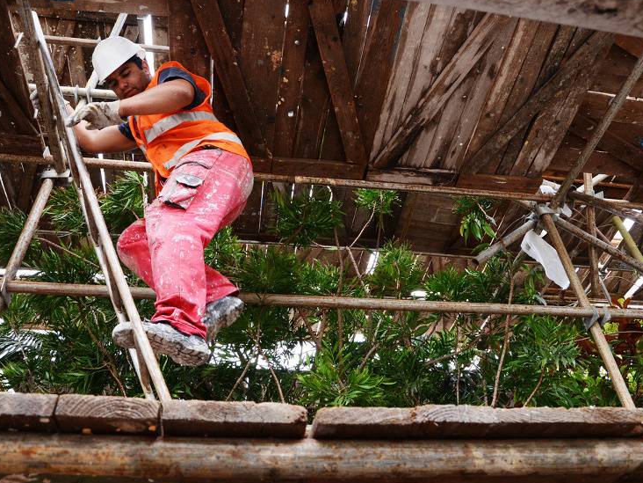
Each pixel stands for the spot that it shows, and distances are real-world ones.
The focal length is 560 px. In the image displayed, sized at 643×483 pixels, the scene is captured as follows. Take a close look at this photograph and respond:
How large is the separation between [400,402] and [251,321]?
1.11m

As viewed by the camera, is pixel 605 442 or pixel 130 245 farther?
pixel 130 245

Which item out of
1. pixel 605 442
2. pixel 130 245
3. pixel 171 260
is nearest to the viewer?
pixel 605 442

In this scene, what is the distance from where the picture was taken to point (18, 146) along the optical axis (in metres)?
4.00

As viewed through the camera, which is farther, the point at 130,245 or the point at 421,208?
the point at 421,208

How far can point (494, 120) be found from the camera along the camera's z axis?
406 cm

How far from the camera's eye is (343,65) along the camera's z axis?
3737mm

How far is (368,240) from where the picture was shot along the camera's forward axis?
566 centimetres

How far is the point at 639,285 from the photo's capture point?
7.36 m

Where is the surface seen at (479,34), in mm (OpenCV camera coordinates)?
(1032, -1350, 3645)

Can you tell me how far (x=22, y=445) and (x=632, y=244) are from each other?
196 inches

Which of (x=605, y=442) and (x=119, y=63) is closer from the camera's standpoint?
(x=605, y=442)

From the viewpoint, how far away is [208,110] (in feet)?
10.8

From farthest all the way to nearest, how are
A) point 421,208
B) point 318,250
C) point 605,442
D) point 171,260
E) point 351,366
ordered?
point 318,250 → point 421,208 → point 351,366 → point 171,260 → point 605,442

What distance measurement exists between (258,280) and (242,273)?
0.11 m

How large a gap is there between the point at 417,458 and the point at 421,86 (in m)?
2.89

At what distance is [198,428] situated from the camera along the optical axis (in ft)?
4.68

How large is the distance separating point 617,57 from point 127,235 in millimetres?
3705

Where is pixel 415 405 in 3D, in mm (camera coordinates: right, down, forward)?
(623, 1086, 3751)

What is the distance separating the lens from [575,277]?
12.0ft

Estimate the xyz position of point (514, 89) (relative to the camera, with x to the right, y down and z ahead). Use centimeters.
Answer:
(136, -107, 393)

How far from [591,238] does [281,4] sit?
8.80 feet

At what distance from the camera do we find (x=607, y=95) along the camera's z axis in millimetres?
4341
